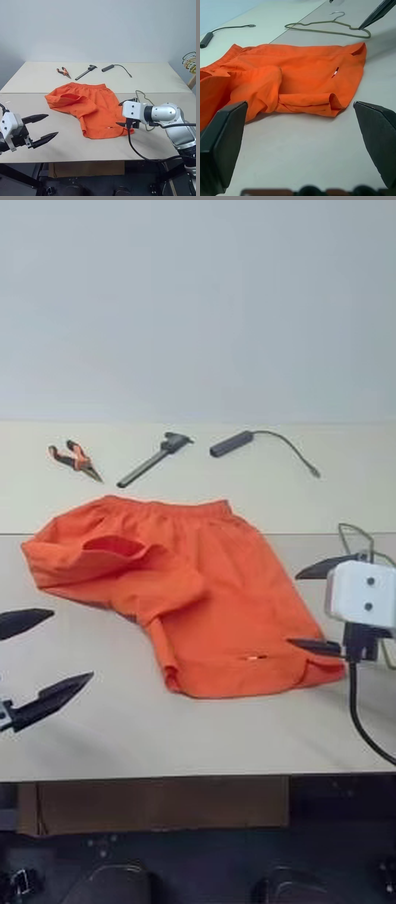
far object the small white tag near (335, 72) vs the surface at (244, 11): surface at (244, 11)
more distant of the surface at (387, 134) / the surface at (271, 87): surface at (271, 87)
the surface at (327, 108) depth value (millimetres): 230
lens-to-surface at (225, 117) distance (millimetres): 70
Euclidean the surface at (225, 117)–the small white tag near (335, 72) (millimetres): 259
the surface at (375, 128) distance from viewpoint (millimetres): 84
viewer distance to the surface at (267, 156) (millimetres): 215
